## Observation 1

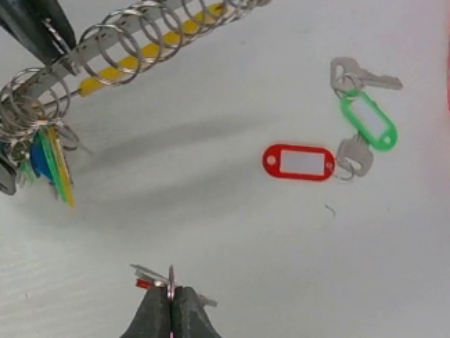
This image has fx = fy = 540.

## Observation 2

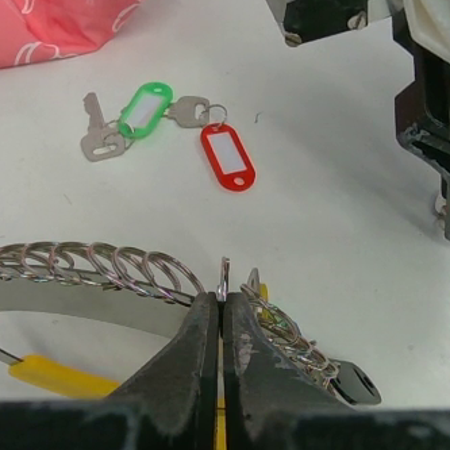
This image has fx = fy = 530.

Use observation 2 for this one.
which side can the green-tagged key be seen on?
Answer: Left.
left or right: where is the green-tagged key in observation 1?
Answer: Right.
